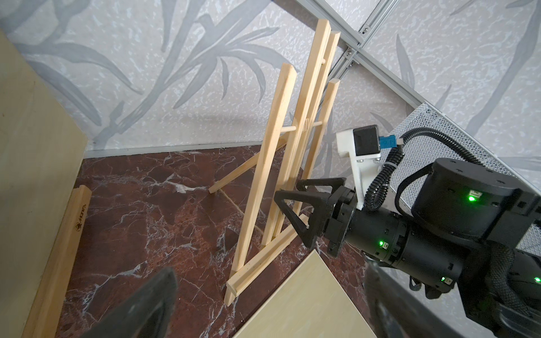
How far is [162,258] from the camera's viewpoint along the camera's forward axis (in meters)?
0.316

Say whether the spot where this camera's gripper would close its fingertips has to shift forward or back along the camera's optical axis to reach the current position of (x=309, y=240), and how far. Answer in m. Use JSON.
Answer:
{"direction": "forward", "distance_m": 0.135}

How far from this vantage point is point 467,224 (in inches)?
6.51

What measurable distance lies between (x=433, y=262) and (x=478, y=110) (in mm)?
468

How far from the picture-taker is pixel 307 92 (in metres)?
0.218

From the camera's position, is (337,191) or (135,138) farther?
(135,138)

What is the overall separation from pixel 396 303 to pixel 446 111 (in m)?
0.606

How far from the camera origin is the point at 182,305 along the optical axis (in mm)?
292

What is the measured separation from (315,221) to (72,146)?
0.360 metres

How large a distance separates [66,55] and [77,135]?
0.106 m

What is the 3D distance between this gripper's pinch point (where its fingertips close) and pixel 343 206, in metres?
0.141

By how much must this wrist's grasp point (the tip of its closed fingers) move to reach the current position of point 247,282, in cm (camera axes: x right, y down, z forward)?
(-3.1, 10.4, 17.8)

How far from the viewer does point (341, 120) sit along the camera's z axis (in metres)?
0.670

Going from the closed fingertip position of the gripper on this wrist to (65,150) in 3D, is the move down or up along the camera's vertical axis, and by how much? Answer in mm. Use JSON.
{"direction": "up", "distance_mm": 74}

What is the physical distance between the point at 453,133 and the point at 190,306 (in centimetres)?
64.7

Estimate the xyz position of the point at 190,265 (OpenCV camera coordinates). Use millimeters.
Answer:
(-137, 159, 329)

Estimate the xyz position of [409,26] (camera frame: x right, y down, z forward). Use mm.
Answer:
(379, -358, 511)

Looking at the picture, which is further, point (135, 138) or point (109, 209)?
point (135, 138)

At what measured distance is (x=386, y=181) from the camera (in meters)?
0.211

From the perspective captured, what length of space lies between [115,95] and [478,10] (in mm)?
782

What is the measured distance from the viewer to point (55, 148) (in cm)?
24.9

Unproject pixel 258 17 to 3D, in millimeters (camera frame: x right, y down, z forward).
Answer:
(-21, -285, 383)

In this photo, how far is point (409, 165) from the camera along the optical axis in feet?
1.782

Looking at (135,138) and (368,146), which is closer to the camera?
(368,146)

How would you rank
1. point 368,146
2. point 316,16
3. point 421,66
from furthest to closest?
point 421,66, point 316,16, point 368,146

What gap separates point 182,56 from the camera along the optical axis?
358 mm

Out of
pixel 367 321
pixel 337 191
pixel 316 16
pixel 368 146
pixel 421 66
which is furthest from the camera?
pixel 421 66
